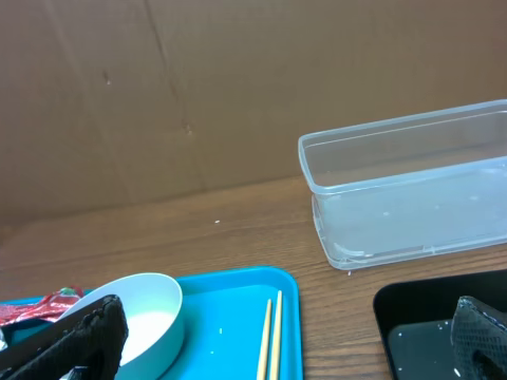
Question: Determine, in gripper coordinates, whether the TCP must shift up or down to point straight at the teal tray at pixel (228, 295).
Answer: down

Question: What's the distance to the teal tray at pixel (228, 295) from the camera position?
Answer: 37.3 cm

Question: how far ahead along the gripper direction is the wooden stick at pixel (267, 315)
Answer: 17.8 cm

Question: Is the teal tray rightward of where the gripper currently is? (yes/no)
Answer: no

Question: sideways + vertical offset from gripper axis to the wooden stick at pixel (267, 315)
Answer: left by 2.0 cm, down by 17.7 cm

